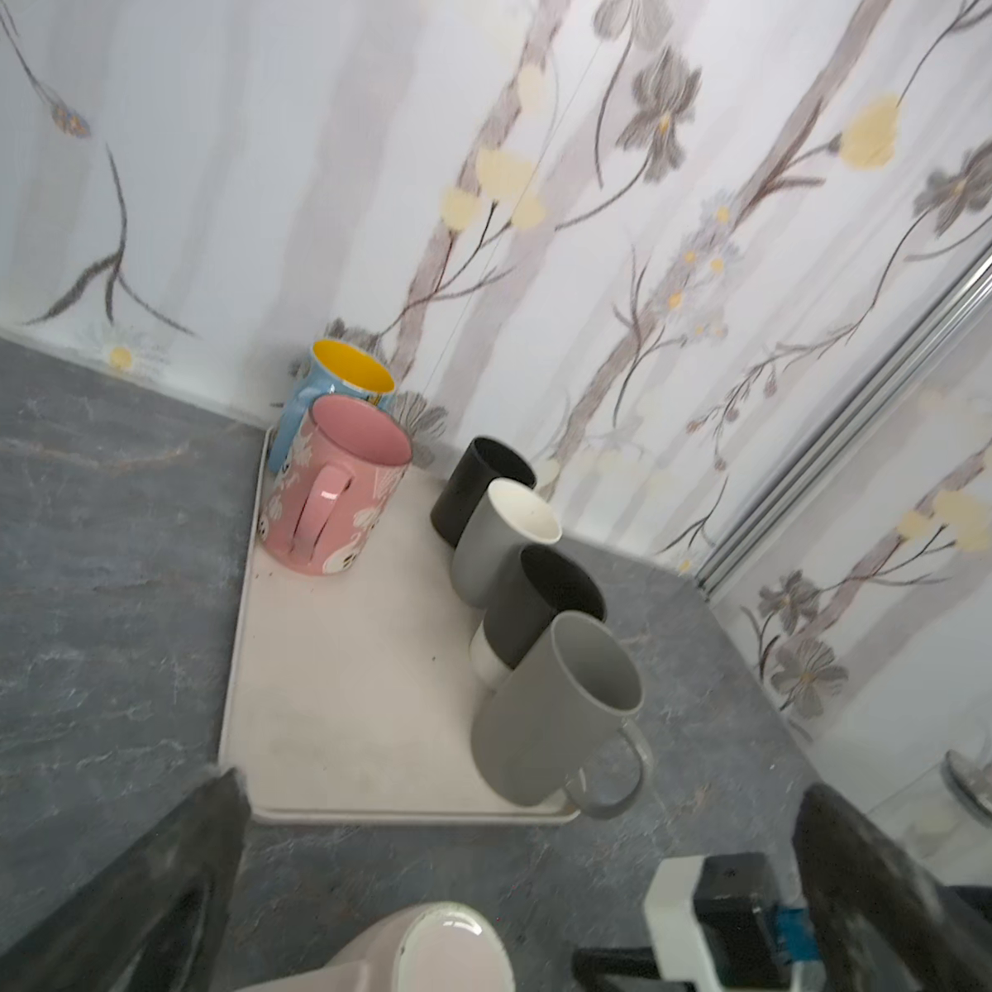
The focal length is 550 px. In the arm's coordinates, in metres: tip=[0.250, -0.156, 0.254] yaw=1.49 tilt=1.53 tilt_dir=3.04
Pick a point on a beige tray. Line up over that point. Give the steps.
Beige tray: at (359, 687)
Where the gripper would land: below the image
Offset right in the image ≈ 0.027 m
Offset up in the image ≈ 0.228 m
Image right, in the arm's axes = (cos(yaw), sin(yaw)) = (cos(1.49), sin(1.49)) = (0.081, 0.997)
Image up, in the arm's axes = (-sin(yaw), cos(yaw)) = (-0.997, 0.081)
Move = offset right · image right + offset up · image up = 0.027 · (0.081, 0.997) + 0.228 · (-0.997, 0.081) = (-0.225, 0.045) m
Goal = tip + move = (0.250, -0.156) + (-0.225, 0.045) = (0.025, -0.111) m
Distance to move = √((-0.225)² + 0.045²) = 0.229 m
Lined up before the move (within 0.02 m)? 0.229 ≥ 0.02, so no
